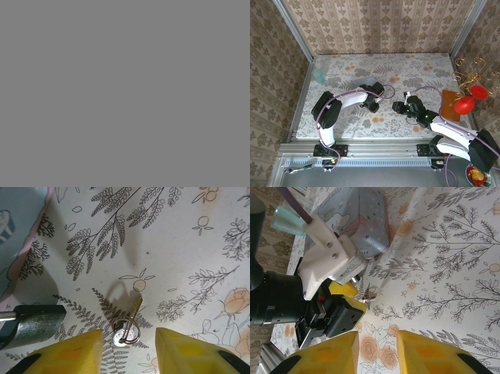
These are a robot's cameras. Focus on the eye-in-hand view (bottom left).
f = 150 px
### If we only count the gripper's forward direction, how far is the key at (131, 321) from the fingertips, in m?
About 0.011 m.

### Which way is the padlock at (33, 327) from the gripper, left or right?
The answer is left.

